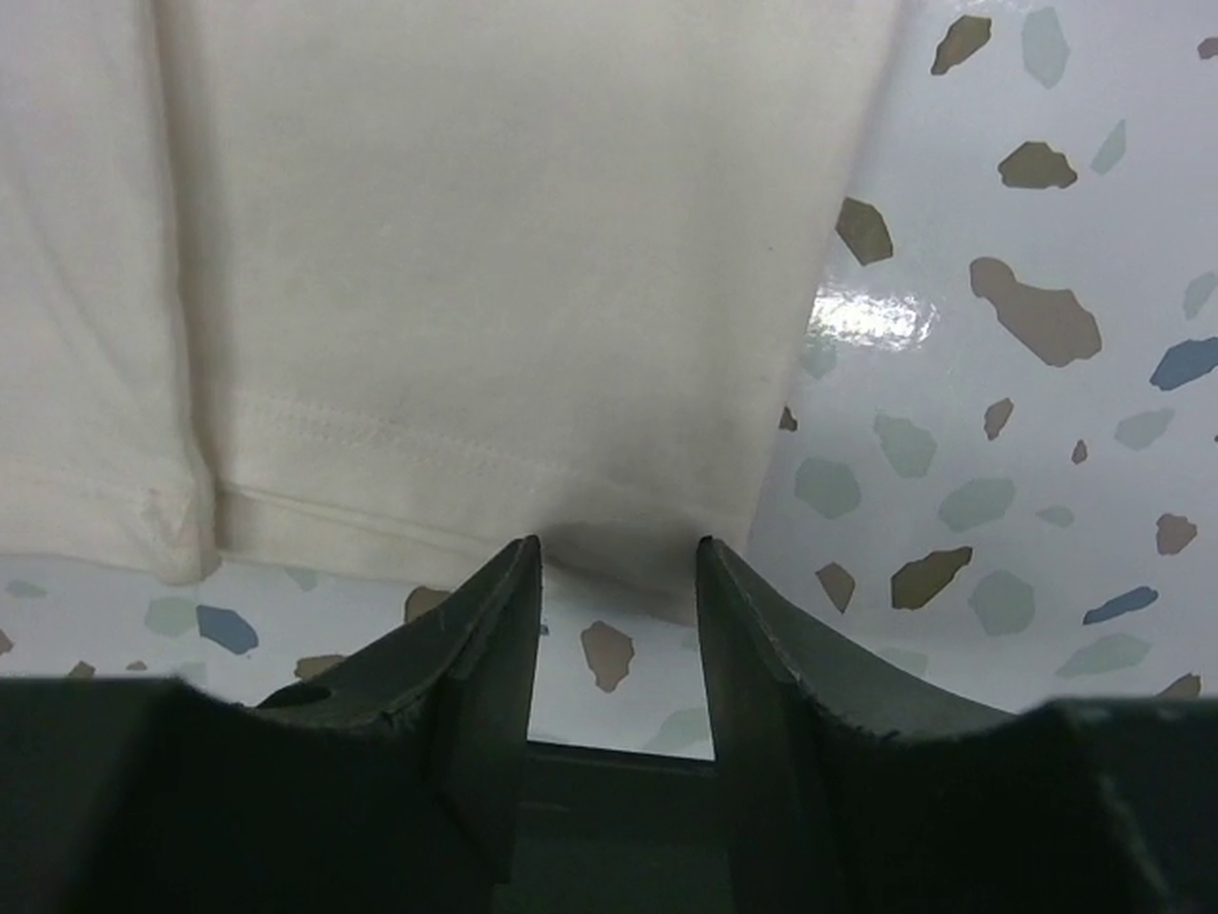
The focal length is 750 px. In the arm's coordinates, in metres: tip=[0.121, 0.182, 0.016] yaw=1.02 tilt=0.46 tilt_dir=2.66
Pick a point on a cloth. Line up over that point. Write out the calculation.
Cloth: at (103, 475)
Going straight down, the gripper lands at: (618, 540)
Gap right in the picture ≈ -0.100 m
Gap up in the picture ≈ 0.017 m
Picture right, in the arm's axes = (cos(yaw), sin(yaw)) = (cos(1.02), sin(1.02)) = (0.523, 0.852)
Picture up, in the arm's axes = (-sin(yaw), cos(yaw)) = (-0.852, 0.523)
Move = gap right * picture right + gap up * picture up = -0.100 * (0.523, 0.852) + 0.017 * (-0.852, 0.523) = (-0.067, -0.076) m
Target = tip + move = (0.121, 0.182) + (-0.067, -0.076) = (0.054, 0.106) m
Distance to move = sqrt((-0.067)^2 + (-0.076)^2) = 0.101 m
Already lined up (within 0.02 m)? 0.101 >= 0.02, so no
